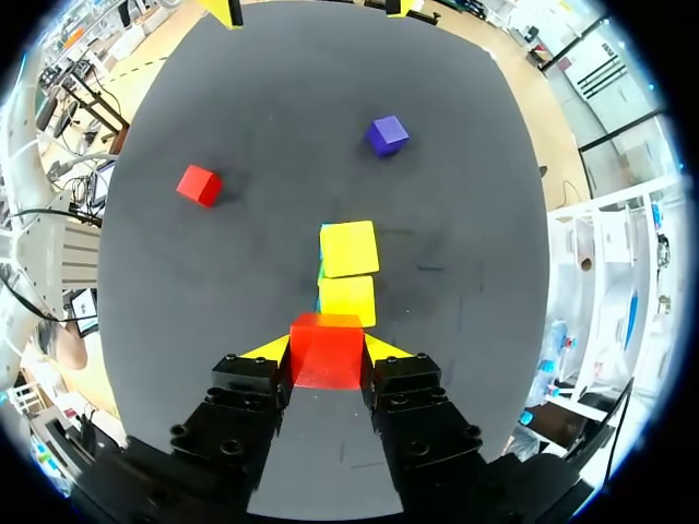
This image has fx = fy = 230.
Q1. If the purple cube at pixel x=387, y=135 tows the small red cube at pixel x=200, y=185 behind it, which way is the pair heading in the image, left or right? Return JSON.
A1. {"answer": "right"}

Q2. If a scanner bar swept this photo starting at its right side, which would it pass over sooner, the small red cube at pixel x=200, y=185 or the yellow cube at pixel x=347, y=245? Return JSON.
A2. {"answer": "the yellow cube"}

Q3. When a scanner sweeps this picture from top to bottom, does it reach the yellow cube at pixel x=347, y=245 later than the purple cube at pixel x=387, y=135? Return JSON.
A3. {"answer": "yes"}

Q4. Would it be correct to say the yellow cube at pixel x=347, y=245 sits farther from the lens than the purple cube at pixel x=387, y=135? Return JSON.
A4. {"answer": "no"}

